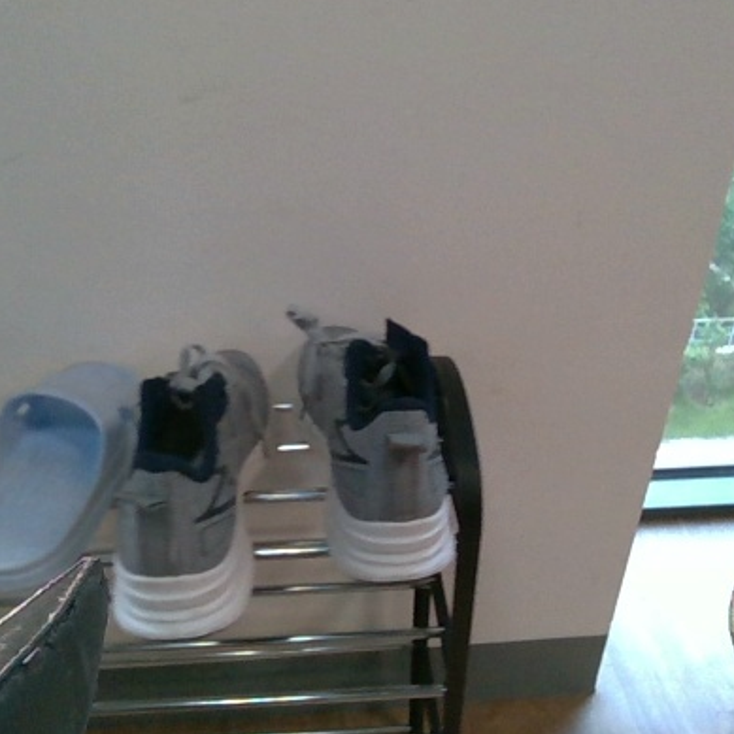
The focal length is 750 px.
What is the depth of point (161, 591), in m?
0.462
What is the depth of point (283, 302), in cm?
63.8
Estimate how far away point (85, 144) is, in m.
0.559
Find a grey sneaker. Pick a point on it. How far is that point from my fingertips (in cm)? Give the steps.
Where the fingertips would meet: pixel (417, 587), depth ≈ 10.0 cm
Grey sneaker: pixel (183, 551), depth ≈ 45.7 cm
Ahead = object depth - fingertip depth = 45.7 - 10.0 = 35.7 cm
Right of the fingertips ≈ -11.4 cm
Down from the fingertips ≈ 5.9 cm
Total distance = √(ahead² + right² + down²) = √(35.7² + (-11.4)² + 5.9²) = 37.9 cm
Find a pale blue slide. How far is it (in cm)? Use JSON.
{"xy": [63, 446], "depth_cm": 49.1}
